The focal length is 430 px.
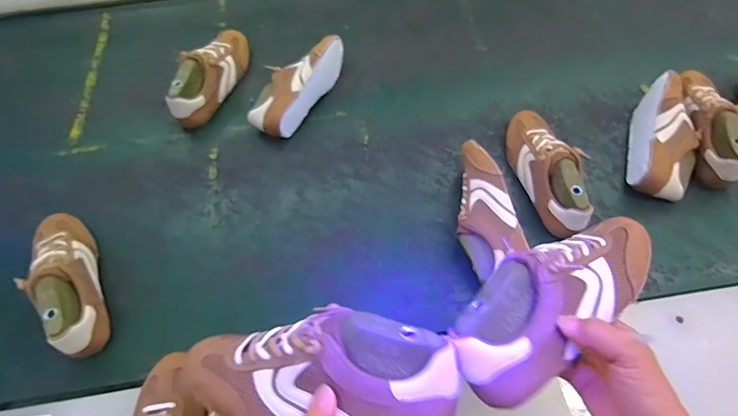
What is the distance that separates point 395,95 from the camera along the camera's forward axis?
830mm

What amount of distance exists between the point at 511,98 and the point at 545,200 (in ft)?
0.857

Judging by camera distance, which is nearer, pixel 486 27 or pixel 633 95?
pixel 633 95

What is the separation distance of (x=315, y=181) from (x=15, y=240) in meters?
0.491

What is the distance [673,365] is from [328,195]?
0.539 meters

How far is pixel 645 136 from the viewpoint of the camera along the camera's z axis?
0.688 m

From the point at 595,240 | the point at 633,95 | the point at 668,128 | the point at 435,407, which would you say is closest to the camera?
the point at 435,407

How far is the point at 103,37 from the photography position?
3.187 ft

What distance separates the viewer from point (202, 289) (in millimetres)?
647

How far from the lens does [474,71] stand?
0.843 m

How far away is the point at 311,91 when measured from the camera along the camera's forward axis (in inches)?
30.80

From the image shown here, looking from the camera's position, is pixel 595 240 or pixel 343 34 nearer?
pixel 595 240

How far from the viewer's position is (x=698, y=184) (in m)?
0.686

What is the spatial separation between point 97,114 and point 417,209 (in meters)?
0.651

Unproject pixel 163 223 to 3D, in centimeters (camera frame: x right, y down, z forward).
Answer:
(-33.2, 2.5, 71.9)

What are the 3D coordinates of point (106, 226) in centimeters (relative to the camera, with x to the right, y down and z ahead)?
(-42.6, 2.9, 72.4)

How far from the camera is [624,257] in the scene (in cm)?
38.4

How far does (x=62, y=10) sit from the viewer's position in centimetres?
101.0

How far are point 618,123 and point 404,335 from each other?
65.6cm

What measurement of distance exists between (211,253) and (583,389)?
0.535m

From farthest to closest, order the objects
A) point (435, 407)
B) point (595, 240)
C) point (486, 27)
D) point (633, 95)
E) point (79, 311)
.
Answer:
point (486, 27) → point (633, 95) → point (79, 311) → point (595, 240) → point (435, 407)

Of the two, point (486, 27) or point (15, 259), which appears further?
point (486, 27)

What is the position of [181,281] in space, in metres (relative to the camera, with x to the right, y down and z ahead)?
(-0.278, 0.108, 0.660)
